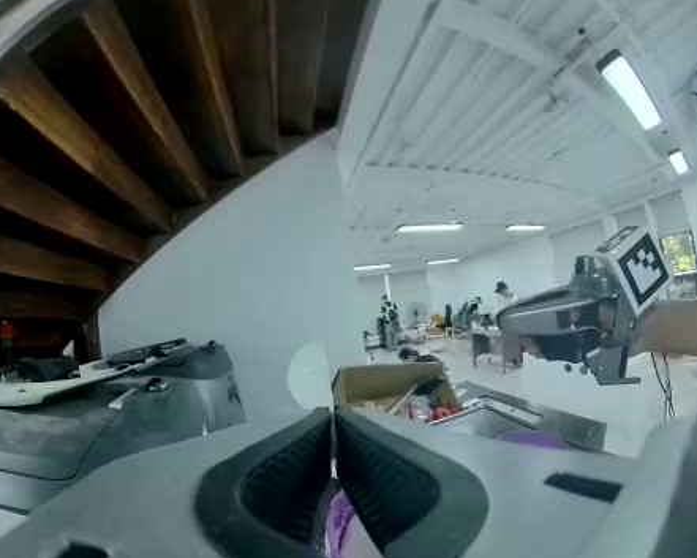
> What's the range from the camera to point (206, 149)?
1.03 meters.
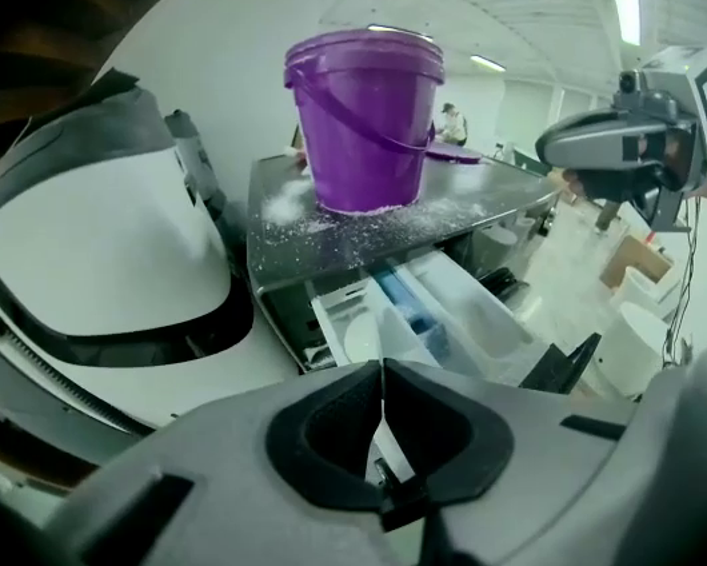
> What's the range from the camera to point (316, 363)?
0.24 meters.
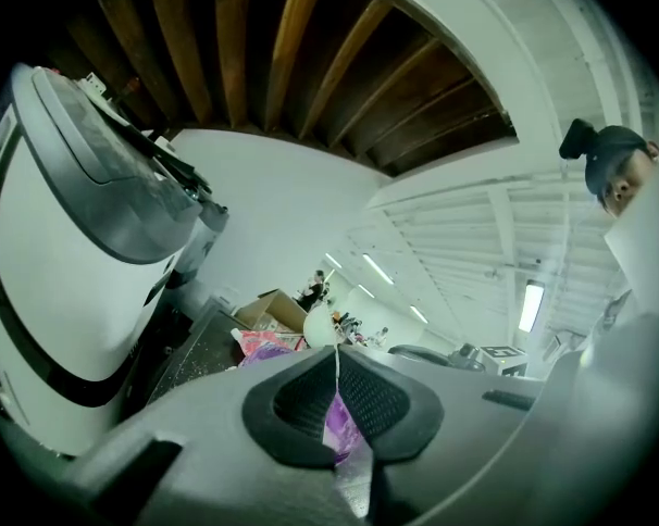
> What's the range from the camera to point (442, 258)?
2.34 meters.
